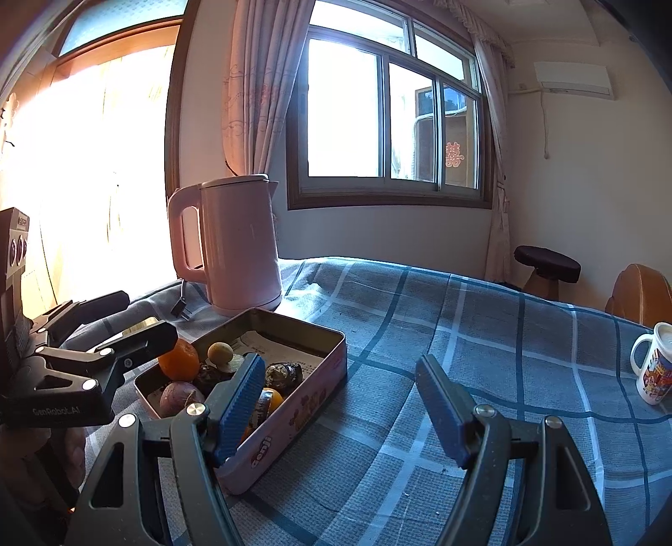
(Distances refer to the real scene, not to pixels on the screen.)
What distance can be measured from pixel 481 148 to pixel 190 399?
7.984ft

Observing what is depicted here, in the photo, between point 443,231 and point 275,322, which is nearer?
point 275,322

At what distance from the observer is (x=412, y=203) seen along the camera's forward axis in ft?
4.873

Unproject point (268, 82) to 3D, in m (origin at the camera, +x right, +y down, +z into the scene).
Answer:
(-0.284, -0.829, 0.761)

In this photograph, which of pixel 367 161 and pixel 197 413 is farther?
pixel 367 161

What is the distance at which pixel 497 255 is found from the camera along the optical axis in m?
2.013

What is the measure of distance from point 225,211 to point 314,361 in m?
0.256

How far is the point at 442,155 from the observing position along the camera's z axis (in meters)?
1.558

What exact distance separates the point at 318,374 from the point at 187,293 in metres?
0.353

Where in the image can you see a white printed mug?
[653,366]

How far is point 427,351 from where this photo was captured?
1.043 feet

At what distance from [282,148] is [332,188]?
1.159 feet

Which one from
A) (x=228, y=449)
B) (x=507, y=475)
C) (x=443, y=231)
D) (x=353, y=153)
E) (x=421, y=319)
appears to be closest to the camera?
(x=228, y=449)

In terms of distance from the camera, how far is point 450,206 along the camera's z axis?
1678 mm

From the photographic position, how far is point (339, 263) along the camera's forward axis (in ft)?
1.584

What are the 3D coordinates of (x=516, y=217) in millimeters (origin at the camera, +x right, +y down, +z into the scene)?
(1697, -683, 1967)

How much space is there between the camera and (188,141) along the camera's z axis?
2.633 feet

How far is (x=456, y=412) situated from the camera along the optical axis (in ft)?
0.245
